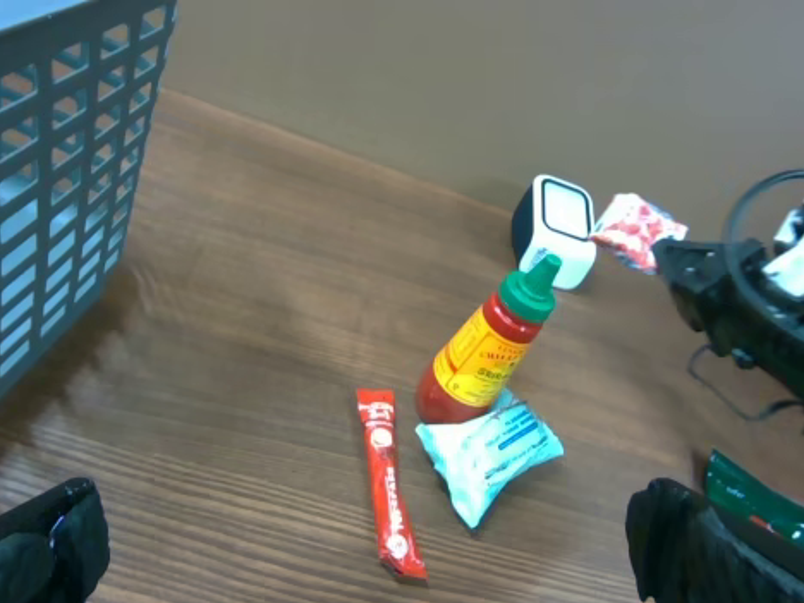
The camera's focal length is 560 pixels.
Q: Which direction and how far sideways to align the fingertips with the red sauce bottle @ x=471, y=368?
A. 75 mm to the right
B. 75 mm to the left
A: A
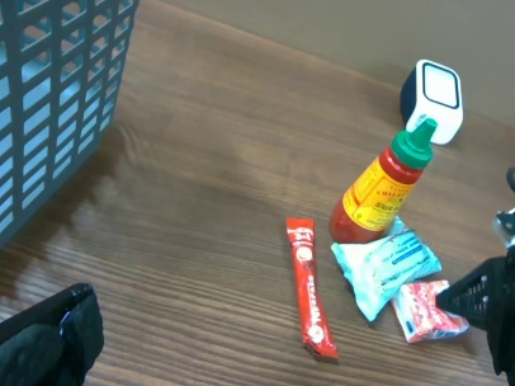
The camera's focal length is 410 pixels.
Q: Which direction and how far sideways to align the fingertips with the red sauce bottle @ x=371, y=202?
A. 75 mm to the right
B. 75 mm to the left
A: A
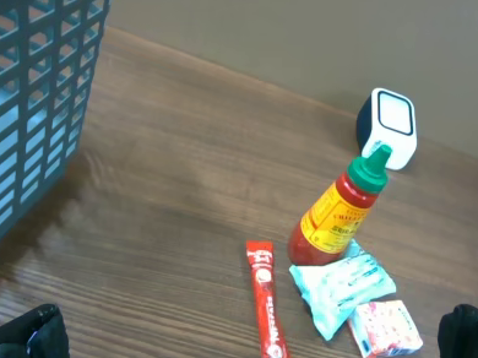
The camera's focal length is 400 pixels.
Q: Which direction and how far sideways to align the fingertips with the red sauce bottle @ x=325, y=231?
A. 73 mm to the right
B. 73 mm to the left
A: A
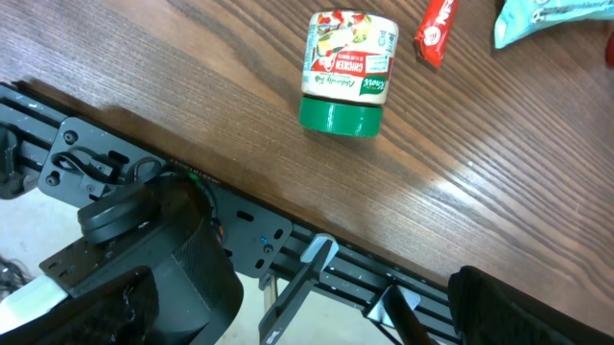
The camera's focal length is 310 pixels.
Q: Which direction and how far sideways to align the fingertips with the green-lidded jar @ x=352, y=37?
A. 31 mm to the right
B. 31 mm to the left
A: A
